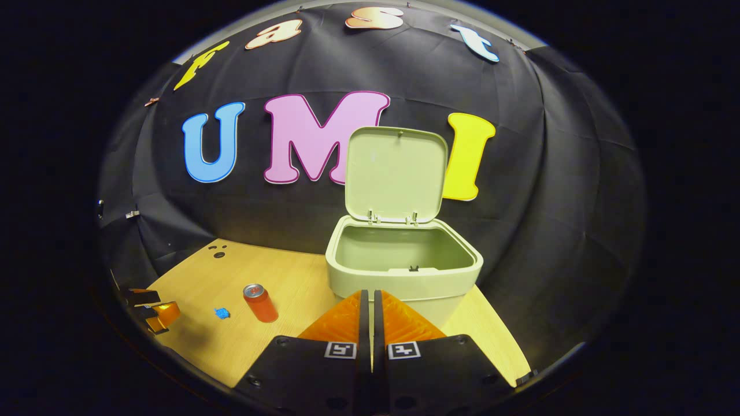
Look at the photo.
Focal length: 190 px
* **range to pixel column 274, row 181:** 505 millimeters
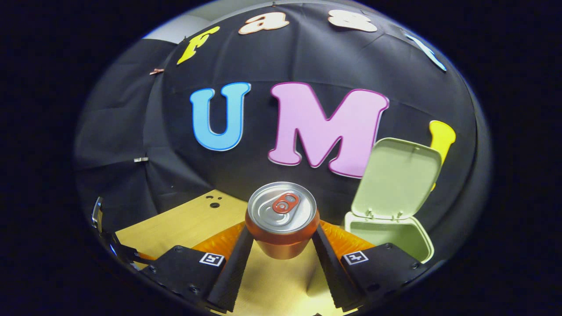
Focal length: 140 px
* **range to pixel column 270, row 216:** 95 millimeters
